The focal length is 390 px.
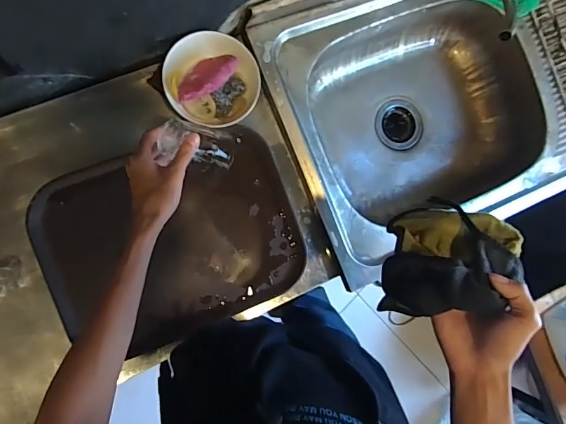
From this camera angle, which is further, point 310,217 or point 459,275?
point 310,217

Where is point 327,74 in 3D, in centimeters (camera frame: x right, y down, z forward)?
(9.0, -28.5, 82.5)

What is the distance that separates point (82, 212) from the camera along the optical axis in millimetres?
638

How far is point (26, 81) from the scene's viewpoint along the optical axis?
0.537m

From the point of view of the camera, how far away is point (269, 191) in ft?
2.241

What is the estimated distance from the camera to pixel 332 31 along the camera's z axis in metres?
0.708

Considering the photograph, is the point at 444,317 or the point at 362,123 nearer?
the point at 444,317

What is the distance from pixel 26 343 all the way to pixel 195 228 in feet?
1.057

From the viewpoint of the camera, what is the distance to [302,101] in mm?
702

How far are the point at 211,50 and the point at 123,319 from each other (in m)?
0.433

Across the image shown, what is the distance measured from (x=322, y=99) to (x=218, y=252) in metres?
0.397

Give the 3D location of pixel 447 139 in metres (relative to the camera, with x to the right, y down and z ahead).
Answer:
(0.367, -0.163, 0.901)

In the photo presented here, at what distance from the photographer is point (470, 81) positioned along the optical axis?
0.900 m

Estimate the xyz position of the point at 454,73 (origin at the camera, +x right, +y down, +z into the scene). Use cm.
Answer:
(38.1, -30.9, 89.9)

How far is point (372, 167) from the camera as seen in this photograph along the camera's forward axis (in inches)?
34.18

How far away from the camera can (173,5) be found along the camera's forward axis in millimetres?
516

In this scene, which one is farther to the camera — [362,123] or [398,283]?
[362,123]

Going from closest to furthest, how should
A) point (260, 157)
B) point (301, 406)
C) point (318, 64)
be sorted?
point (301, 406)
point (260, 157)
point (318, 64)

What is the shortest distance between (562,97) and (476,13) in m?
0.244

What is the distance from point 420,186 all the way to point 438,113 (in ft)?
0.557

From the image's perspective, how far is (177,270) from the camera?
2.132 feet

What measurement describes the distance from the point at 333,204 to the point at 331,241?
0.212 feet

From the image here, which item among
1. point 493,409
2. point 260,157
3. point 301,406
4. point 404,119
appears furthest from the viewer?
point 404,119
